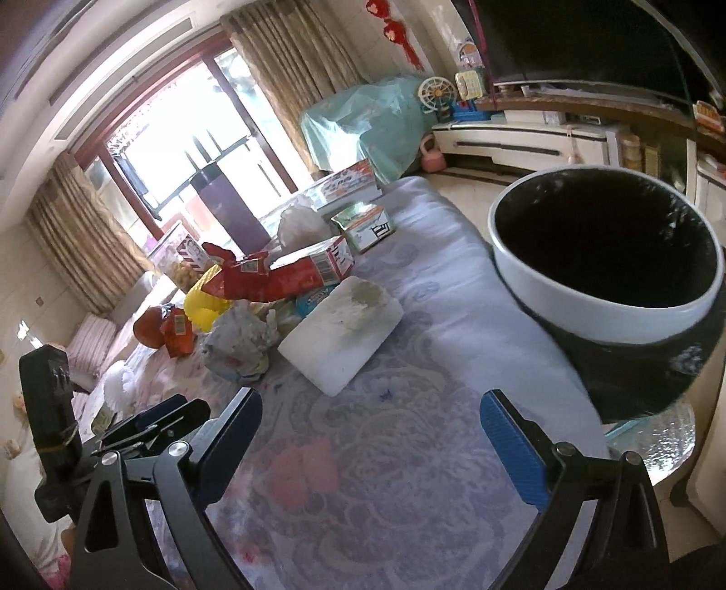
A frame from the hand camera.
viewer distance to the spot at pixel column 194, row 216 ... 255 cm
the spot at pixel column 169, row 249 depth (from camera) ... 39 cm
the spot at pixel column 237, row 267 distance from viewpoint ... 23 cm
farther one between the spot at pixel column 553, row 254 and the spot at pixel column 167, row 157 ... The spot at pixel column 167, row 157
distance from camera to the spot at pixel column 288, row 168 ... 216 cm
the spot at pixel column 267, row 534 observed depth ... 12 cm
